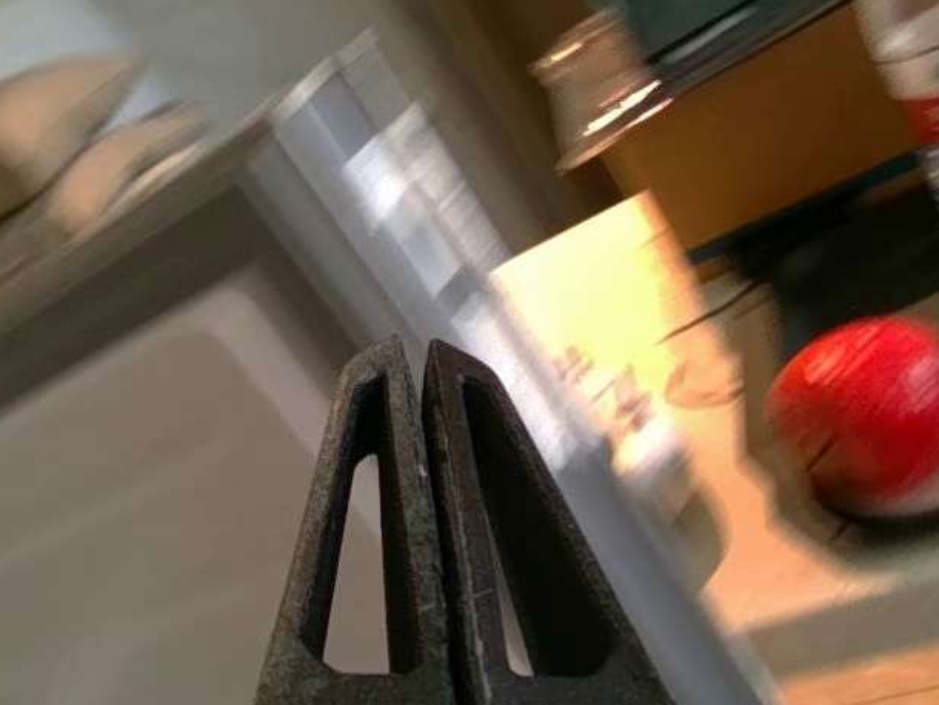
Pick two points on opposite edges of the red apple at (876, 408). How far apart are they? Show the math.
Real size ≈ 7.6 cm
Endpoints: (825, 334), (924, 477)
Size in the image = √((924 − 825)² + (477 − 334)²) = 174 px
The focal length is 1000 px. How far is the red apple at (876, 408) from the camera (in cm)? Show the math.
Depth = focal length × real size ÷ size in the image = 1000 × 7.6 ÷ 174 = 43.7 cm
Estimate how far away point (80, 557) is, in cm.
37.7
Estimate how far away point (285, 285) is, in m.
0.290
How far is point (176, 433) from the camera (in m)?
0.332
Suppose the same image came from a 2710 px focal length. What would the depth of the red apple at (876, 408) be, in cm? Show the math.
Depth = focal length × real size ÷ size in the image = 2710 × 7.6 ÷ 174 = 118.4 cm
